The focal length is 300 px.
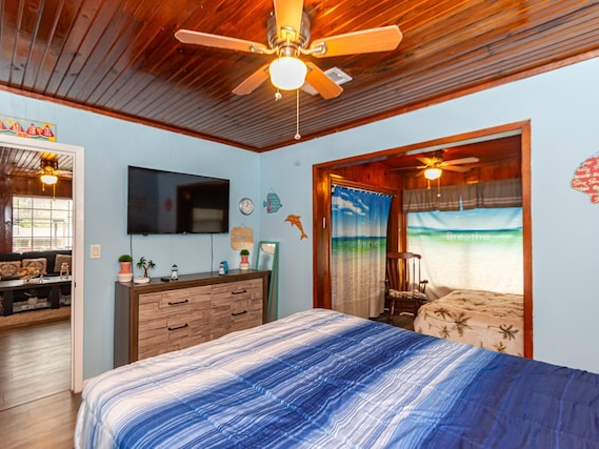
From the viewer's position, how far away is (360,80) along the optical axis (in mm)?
2210

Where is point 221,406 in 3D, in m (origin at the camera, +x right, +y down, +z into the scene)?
(-0.27, 0.64, 1.05)

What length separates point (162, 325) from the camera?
105 inches

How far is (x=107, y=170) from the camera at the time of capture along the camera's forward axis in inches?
109

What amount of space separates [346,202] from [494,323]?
2.12 metres

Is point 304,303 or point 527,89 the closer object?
point 527,89

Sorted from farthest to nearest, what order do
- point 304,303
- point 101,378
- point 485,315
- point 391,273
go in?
point 391,273 → point 304,303 → point 485,315 → point 101,378

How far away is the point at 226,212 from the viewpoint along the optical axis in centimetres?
363

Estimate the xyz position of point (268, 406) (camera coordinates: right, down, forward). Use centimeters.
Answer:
(-11, 65, 107)

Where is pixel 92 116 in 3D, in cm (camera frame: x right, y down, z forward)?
(-187, -98, 266)

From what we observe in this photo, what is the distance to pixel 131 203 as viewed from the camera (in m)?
2.81

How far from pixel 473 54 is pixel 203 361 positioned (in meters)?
2.32

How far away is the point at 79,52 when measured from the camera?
180cm

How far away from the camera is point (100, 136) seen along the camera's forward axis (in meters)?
2.72

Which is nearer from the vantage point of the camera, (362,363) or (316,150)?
(362,363)

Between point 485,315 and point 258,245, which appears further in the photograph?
point 258,245

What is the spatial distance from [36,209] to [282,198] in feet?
19.9

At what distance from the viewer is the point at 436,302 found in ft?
11.4

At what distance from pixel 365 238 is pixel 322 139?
1722 millimetres

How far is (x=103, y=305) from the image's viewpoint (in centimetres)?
272

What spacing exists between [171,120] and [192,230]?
115cm

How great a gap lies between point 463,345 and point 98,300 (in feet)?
9.50

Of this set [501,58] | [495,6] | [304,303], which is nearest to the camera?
[495,6]
